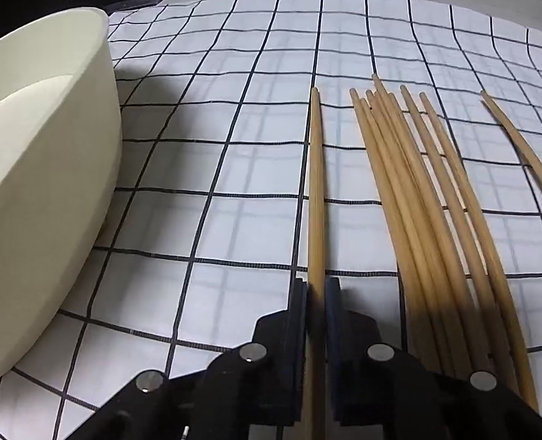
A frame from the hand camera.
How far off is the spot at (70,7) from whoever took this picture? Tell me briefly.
Depth: 0.398 meters.

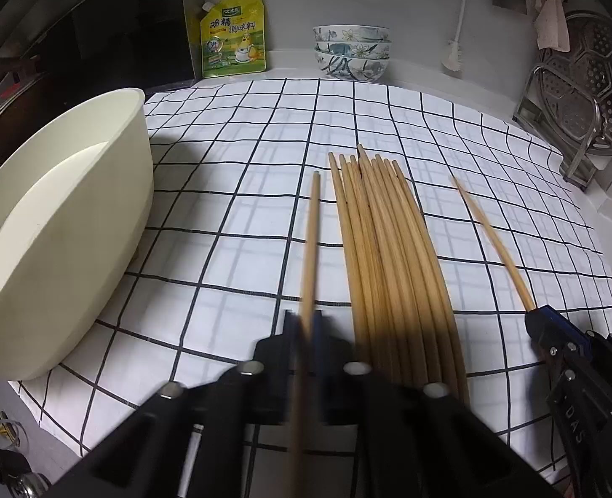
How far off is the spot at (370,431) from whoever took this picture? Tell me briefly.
Depth: 0.051 meters.

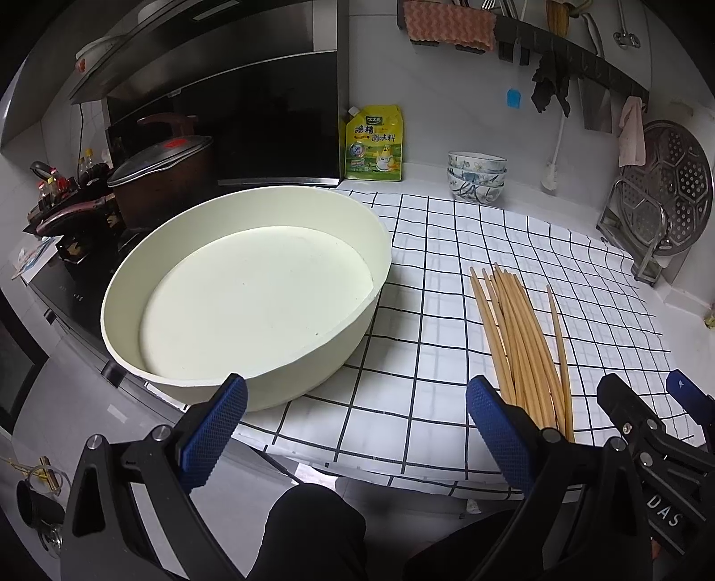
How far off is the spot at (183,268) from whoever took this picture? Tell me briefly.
Depth: 0.297 meters.

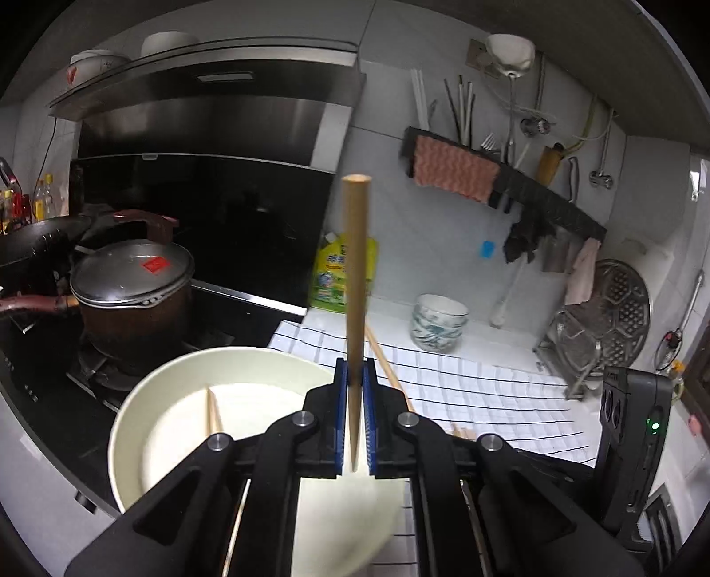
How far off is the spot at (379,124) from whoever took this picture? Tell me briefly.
Depth: 0.480 meters.

